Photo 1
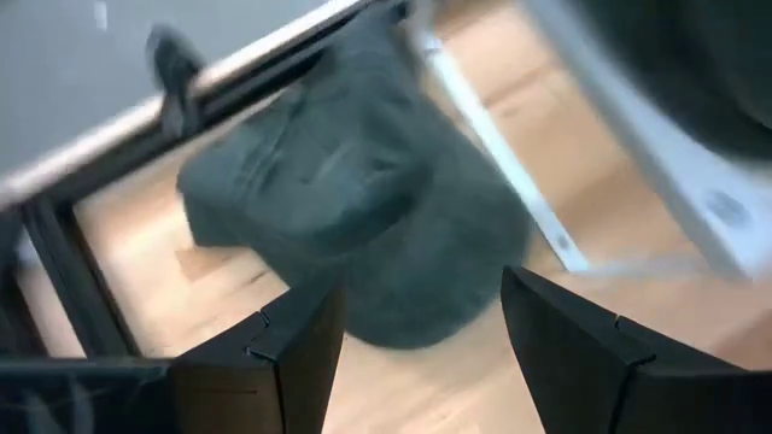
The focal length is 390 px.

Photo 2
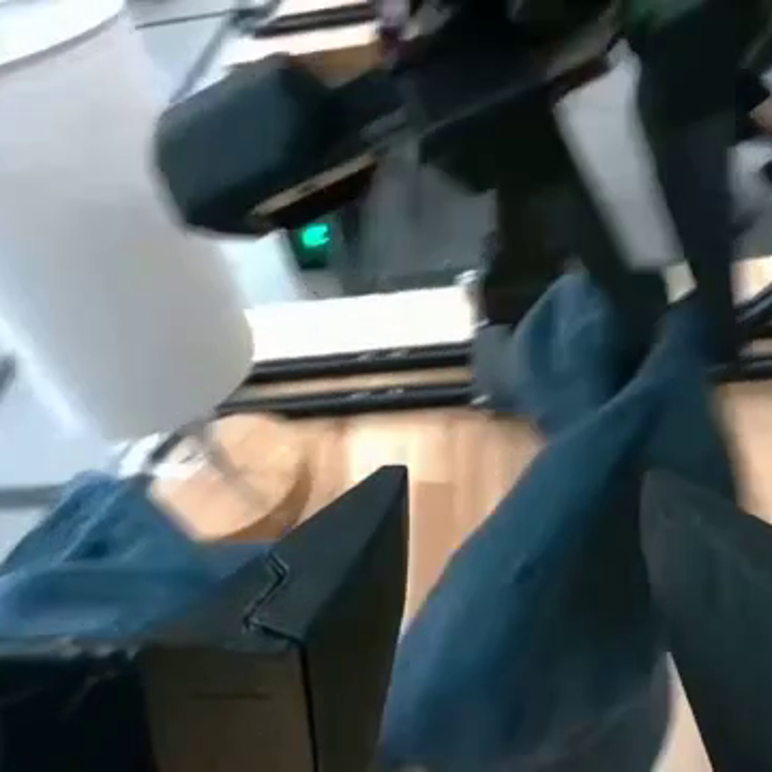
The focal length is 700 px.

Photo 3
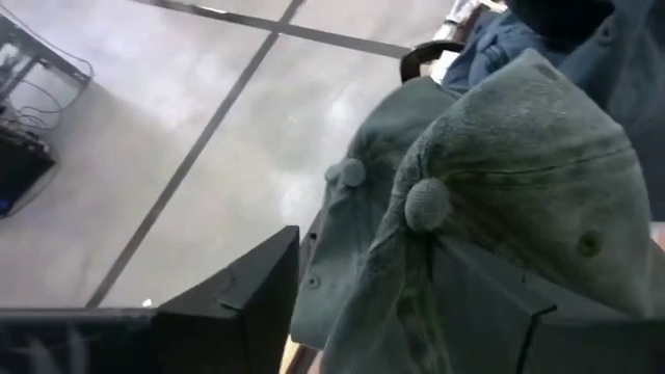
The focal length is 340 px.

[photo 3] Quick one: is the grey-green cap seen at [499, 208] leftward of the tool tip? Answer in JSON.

{"value": false}

